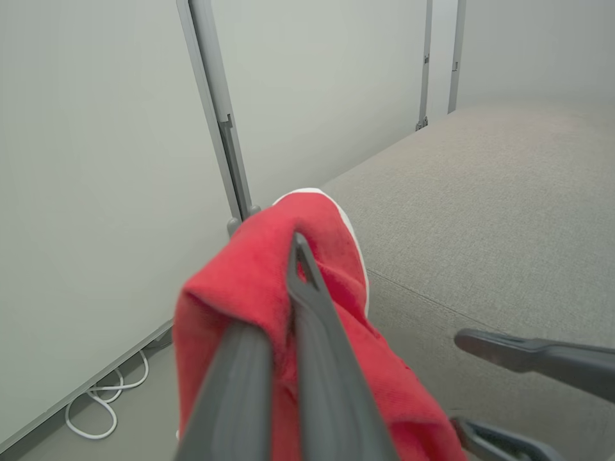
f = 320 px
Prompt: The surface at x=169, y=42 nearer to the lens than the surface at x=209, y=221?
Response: yes

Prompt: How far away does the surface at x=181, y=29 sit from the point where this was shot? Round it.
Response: 23 inches

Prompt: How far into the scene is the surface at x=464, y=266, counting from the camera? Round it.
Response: 16 inches

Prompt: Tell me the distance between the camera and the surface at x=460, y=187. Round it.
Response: 22 inches

